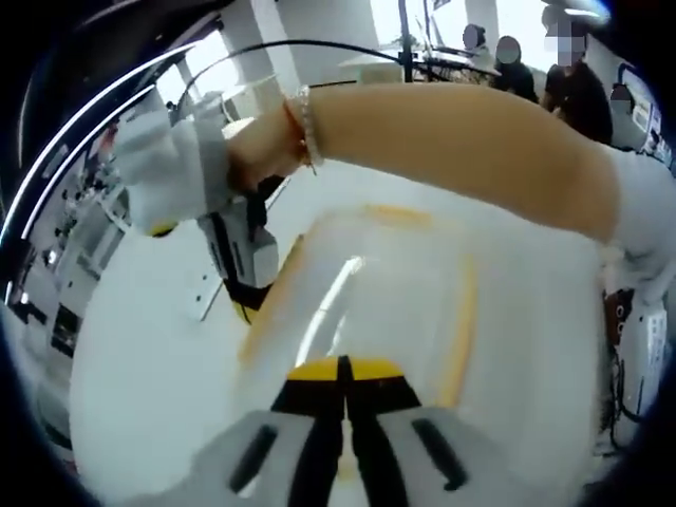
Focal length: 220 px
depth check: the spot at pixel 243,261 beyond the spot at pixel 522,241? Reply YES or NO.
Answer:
NO
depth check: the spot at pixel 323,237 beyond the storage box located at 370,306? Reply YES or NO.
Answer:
YES
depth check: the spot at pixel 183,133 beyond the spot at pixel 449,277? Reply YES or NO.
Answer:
NO
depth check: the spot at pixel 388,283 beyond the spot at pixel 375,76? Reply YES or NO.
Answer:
NO
